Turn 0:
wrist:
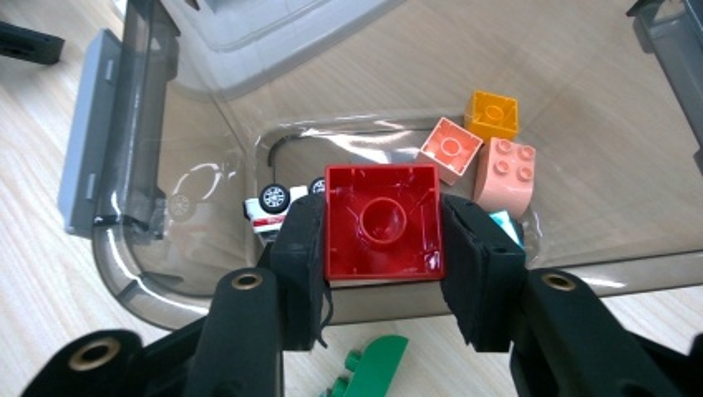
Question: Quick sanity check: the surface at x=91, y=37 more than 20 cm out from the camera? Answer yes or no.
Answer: yes

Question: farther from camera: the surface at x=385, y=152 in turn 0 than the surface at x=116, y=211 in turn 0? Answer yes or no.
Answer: yes

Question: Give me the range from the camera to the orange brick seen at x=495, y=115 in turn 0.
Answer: Maybe 25.6 cm.

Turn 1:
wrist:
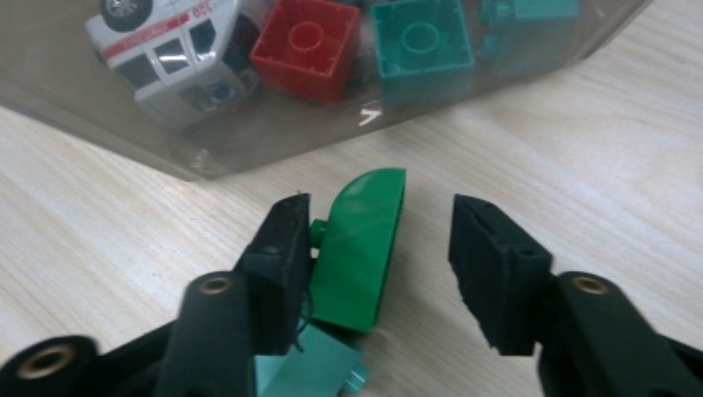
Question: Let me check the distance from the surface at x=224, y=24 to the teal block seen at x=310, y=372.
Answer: Best guess: 11.1 cm.

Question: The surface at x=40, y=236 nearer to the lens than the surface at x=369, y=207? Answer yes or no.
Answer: no

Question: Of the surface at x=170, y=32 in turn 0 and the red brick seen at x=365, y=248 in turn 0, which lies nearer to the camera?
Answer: That's the red brick seen at x=365, y=248 in turn 0.

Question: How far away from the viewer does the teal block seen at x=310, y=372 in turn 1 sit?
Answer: Depth: 10.0 cm.

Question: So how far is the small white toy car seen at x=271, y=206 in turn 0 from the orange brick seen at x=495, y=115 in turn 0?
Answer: 16.9 cm or so.

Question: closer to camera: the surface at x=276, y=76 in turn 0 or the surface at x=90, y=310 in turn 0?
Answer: The surface at x=90, y=310 in turn 0, it seems.

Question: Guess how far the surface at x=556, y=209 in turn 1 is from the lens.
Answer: 12.9 cm.

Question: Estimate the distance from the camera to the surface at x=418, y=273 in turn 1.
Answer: Approximately 12.8 cm.

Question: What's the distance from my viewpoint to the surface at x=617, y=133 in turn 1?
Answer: That's 13.5 cm.

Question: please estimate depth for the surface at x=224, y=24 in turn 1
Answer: Maybe 11.7 cm.

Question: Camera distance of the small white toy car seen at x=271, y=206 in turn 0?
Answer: Its depth is about 20.1 cm.

